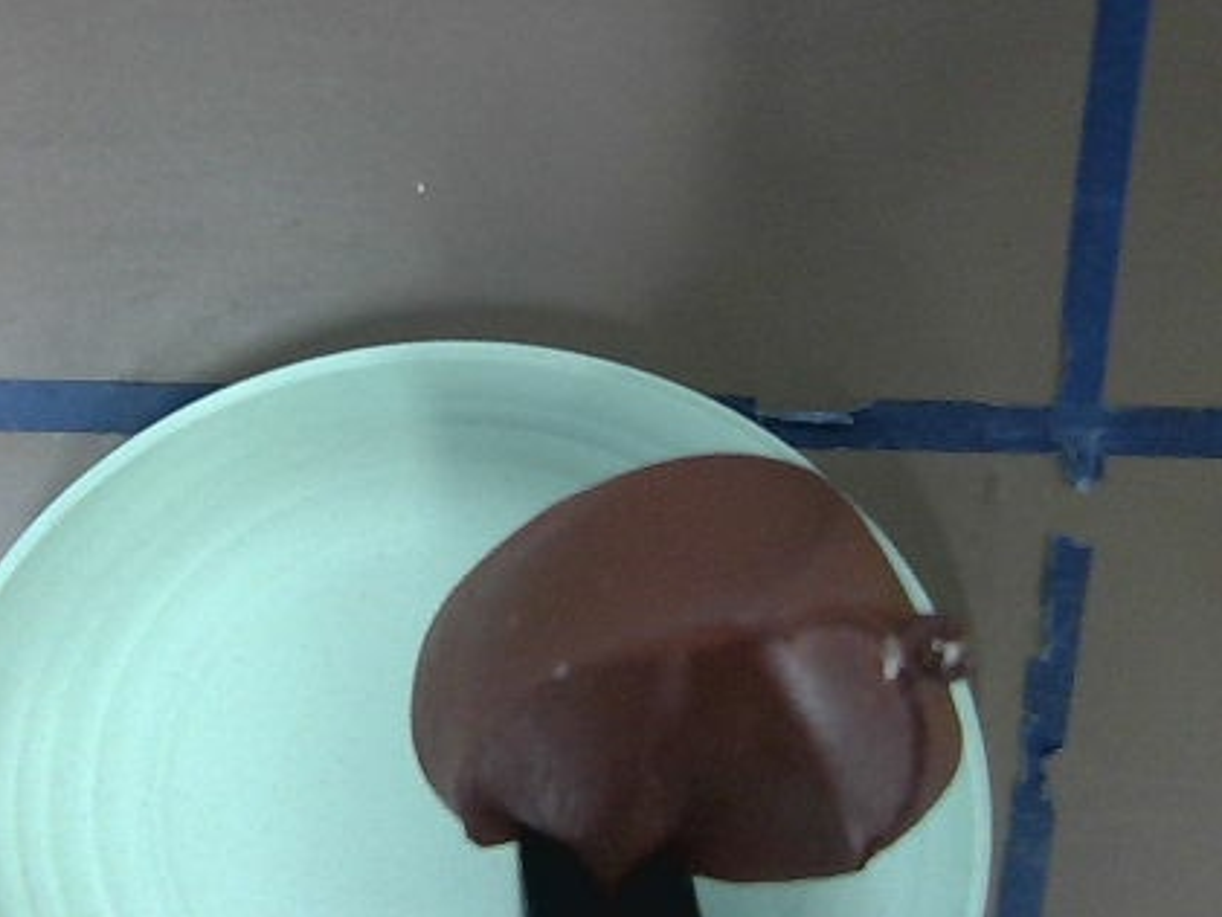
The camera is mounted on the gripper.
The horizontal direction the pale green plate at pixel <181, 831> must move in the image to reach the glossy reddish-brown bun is right.
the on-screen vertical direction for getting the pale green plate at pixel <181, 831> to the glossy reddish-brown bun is up
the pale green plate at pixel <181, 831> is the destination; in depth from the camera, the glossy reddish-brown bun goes farther
